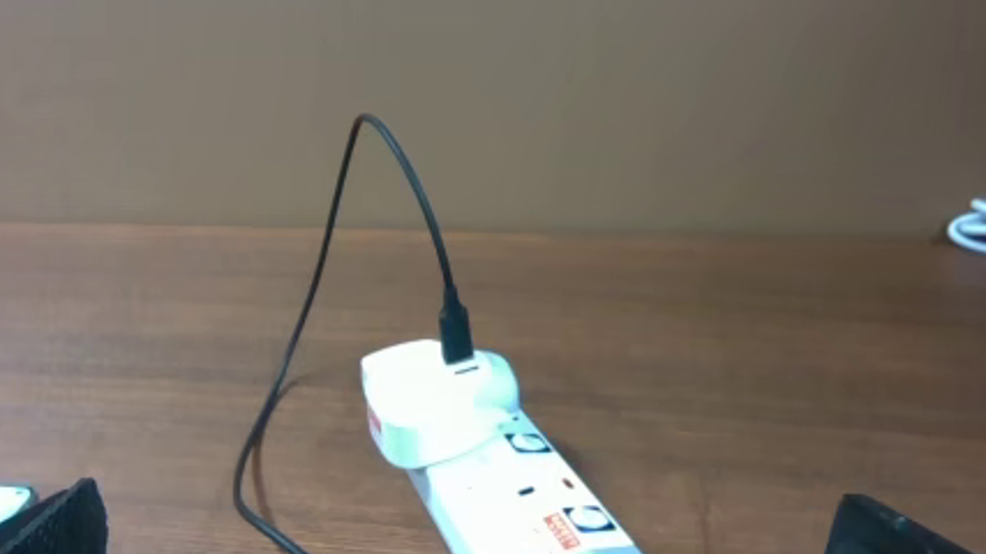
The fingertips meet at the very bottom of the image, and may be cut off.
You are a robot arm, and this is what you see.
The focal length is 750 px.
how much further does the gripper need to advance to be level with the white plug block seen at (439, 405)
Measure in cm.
20.6 centimetres
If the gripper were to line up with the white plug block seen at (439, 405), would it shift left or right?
left
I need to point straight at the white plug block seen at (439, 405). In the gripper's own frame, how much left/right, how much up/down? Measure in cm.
left by 1.3 centimetres / down by 13.0 centimetres
